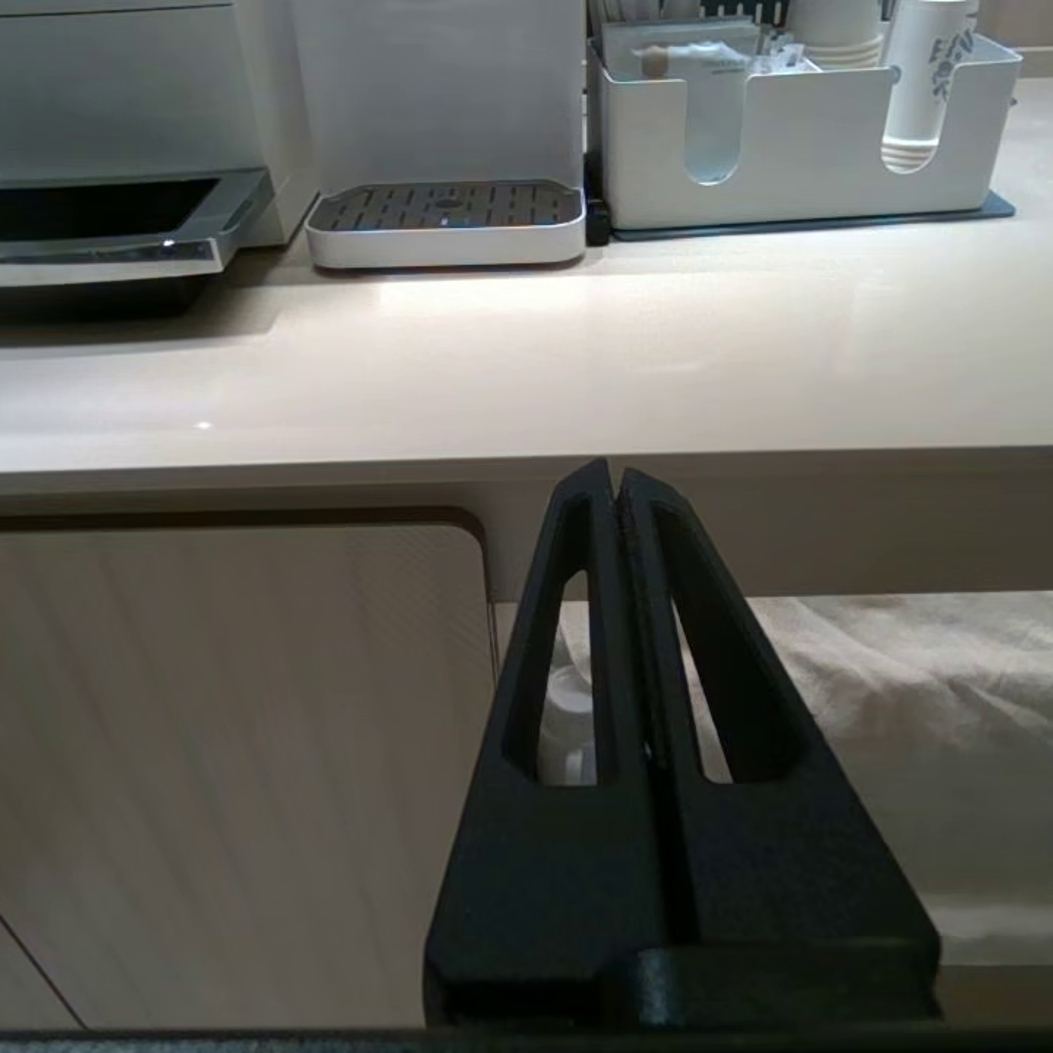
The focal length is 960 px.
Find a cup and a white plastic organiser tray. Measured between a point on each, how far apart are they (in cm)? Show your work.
Cup: at (919, 119), depth ≈ 64.8 cm
White plastic organiser tray: at (808, 173), depth ≈ 65.9 cm
Difference across the image ≈ 8.0 cm
Depth difference = 65.9 - 64.8 = 1.1 cm
Distance = sqrt(difference across the image^2 + depth difference^2) = sqrt(8.0^2 + 1.1^2) = 8.1 cm
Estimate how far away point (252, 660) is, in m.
0.547
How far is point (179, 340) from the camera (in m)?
0.578
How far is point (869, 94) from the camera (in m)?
0.632
